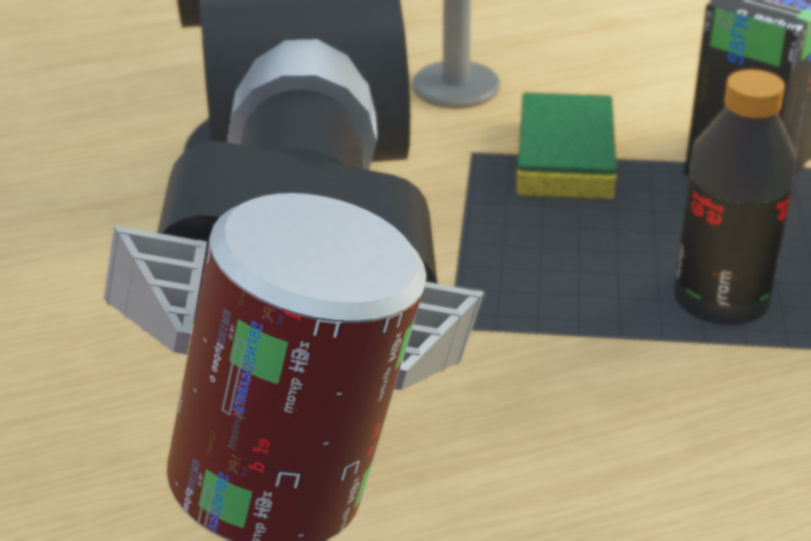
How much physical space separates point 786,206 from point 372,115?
10.47 inches

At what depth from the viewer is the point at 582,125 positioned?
0.947 m

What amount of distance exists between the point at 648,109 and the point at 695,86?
116 millimetres

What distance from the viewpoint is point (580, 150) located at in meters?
0.920

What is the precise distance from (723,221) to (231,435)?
0.399 metres

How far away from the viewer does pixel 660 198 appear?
3.013 feet

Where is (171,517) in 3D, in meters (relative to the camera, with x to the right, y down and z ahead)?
(-0.119, 0.126, 0.689)

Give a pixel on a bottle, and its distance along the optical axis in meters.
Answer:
[737,205], 0.758 meters

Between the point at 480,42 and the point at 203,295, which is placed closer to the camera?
the point at 203,295

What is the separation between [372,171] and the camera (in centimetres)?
57.3

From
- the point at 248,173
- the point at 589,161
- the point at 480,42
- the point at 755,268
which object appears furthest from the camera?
the point at 480,42

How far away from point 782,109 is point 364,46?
0.338 metres

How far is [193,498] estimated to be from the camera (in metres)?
0.480

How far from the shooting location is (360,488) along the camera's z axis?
1.614 ft

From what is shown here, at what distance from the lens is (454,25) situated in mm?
1001

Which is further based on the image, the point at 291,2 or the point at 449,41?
the point at 449,41

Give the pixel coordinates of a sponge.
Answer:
(567, 145)

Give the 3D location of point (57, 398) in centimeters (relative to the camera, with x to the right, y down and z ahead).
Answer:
(-19.6, 7.2, 76.3)

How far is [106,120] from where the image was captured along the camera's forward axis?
3.320ft
